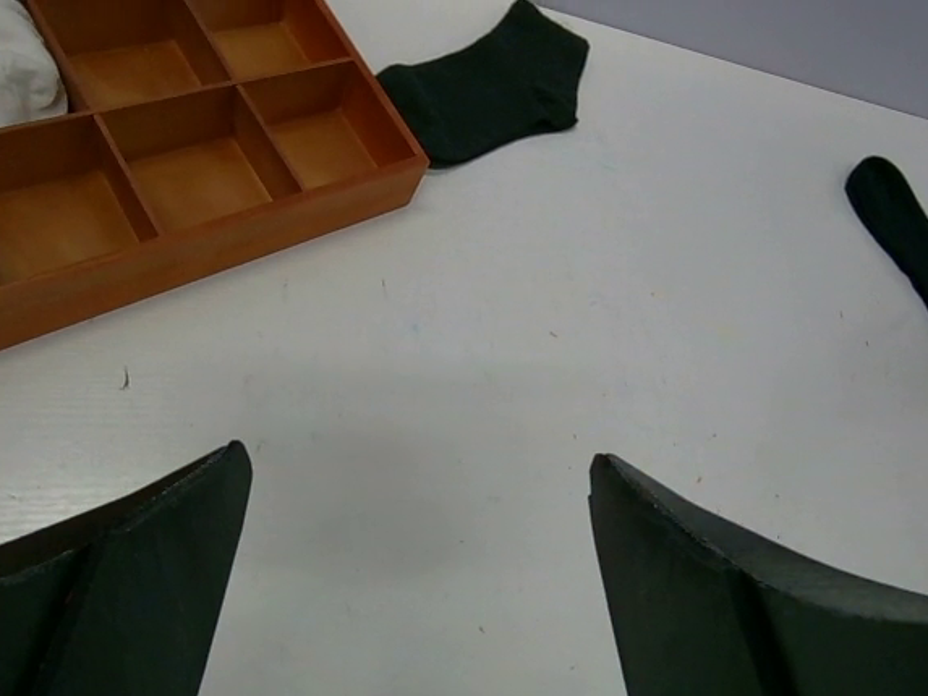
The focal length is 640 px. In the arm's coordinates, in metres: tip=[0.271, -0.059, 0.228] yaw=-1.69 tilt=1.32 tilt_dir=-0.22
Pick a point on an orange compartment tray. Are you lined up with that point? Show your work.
Orange compartment tray: pixel (230, 133)
Where the gripper would land if lowered vertically: (287, 576)
Offset right in the picture ≈ -0.069 m
Offset up in the picture ≈ 0.274 m
Picture right, in the arm's axes = (cos(yaw), sin(yaw)) = (cos(-1.69), sin(-1.69)) = (-0.119, -0.993)
Picture up, in the arm's axes = (-sin(yaw), cos(yaw)) = (0.993, -0.119)
Move = offset right × picture right + offset up × picture up = -0.069 × (-0.119, -0.993) + 0.274 × (0.993, -0.119) = (0.280, 0.036) m
Goal = tip + move = (0.271, -0.059) + (0.280, 0.036) = (0.551, -0.023) m
Distance to move = √(0.280² + 0.036²) = 0.282 m
Lined up (within 0.02 m)? 0.282 ≥ 0.02, so no
